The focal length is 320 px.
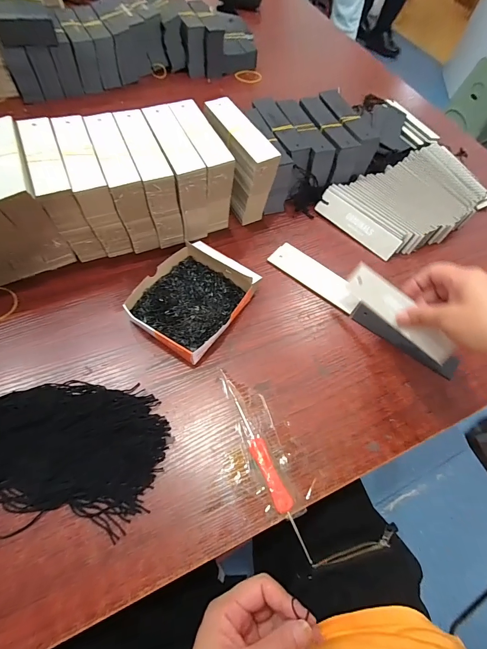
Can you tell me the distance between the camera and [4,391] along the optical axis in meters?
0.313

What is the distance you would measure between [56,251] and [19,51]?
1.239 ft

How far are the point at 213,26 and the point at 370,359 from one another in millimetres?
641

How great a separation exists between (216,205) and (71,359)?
0.804ft

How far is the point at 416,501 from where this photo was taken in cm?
92.6

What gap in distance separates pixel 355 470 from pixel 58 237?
0.397 metres

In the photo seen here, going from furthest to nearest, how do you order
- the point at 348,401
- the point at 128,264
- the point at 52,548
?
the point at 128,264, the point at 348,401, the point at 52,548

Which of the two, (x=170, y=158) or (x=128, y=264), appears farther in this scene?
(x=128, y=264)

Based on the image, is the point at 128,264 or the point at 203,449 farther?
the point at 128,264

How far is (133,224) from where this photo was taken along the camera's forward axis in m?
0.370

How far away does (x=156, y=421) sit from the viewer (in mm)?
313

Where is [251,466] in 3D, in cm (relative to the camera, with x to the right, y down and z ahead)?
(0.8, 13.4, 30.1)

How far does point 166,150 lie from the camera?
35.0 centimetres

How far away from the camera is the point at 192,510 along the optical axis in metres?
0.282

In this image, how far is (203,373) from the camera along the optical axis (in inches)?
13.57

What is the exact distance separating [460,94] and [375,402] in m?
1.775

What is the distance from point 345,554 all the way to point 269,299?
324 mm

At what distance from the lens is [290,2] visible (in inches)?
32.00

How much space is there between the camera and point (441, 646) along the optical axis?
1.091ft

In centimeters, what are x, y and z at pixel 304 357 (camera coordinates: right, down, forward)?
(6.9, 3.7, 36.2)

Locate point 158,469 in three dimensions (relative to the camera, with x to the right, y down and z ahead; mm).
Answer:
(-79, 133, 294)

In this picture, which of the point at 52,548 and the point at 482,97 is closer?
the point at 52,548

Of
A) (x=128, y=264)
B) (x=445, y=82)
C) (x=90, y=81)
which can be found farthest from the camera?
(x=445, y=82)
